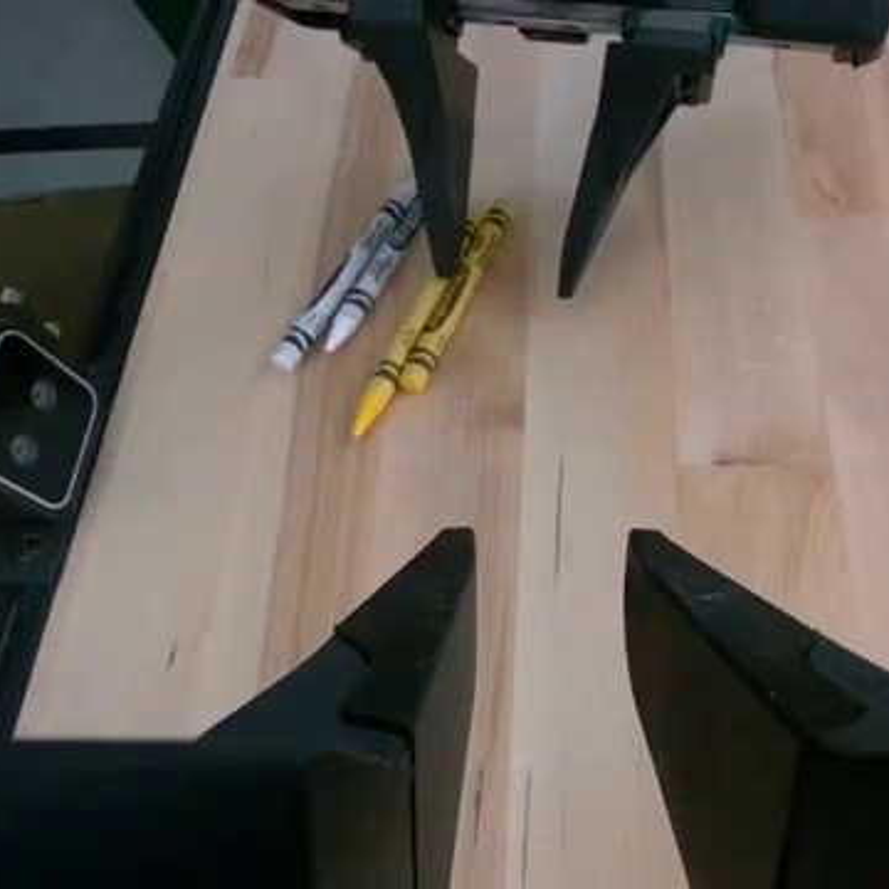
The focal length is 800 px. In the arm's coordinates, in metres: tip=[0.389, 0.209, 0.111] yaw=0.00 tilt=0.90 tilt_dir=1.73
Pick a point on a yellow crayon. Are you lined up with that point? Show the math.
Yellow crayon: at (440, 324)
Where the gripper would land, going straight down: (612, 726)
Error right in the image ~ -0.045 m
Error up in the image ~ 0.122 m
Image right, in the arm's axes = (cos(yaw), sin(yaw)) = (cos(0.00), sin(0.00)) = (1.000, 0.000)
Image up, in the arm's axes = (-sin(yaw), cos(yaw)) = (0.000, 1.000)
Move = error right * image right + error up * image up = -0.045 * (1.000, 0.000) + 0.122 * (0.000, 1.000) = (-0.045, 0.122) m
New position = tip + move = (0.389, 0.209) + (-0.045, 0.122) = (0.344, 0.331) m
Length of the move = sqrt((-0.045)**2 + 0.122**2) = 0.130 m
Lined up (within 0.02 m)? 0.130 >= 0.02, so no
